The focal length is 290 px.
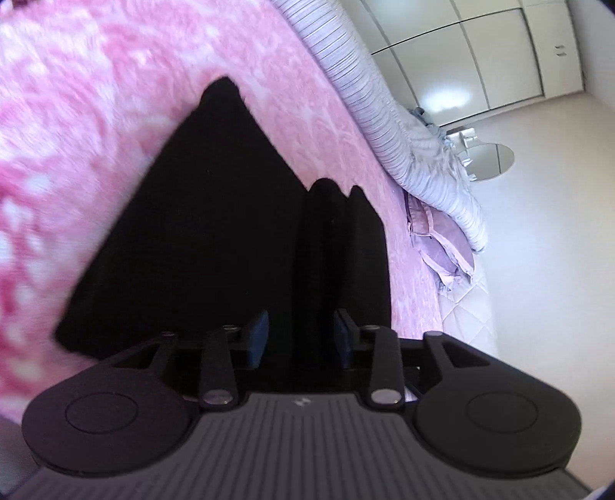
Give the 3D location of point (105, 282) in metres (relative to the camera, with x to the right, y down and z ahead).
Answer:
(-0.099, 0.018, 0.118)

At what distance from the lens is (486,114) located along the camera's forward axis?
6.337 ft

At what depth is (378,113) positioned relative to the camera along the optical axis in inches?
29.43

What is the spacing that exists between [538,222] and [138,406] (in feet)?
6.284

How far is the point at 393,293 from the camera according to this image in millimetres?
613

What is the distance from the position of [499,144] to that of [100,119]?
245.4cm

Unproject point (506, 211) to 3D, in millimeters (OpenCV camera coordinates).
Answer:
(1291, -217, 1459)

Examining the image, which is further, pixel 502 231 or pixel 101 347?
pixel 502 231

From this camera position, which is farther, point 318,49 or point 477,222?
point 477,222

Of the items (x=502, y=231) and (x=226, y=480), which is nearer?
(x=226, y=480)

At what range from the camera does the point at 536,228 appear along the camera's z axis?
1273mm

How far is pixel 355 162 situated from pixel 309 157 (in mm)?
254

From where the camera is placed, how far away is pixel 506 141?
1722 millimetres

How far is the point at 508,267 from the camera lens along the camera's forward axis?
1.273 metres

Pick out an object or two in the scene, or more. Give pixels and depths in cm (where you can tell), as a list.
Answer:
- lilac pillow [442,250]: 107.9 cm
- black garment [215,231]
- striped grey-lilac duvet roll [384,115]: 76.3 cm
- pink floral bedspread [77,108]: 12.3 cm
- round mirror [488,158]

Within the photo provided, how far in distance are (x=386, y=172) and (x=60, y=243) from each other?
94.5 cm

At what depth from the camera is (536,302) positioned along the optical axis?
108.9 cm

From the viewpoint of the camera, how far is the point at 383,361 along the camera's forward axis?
7.5cm
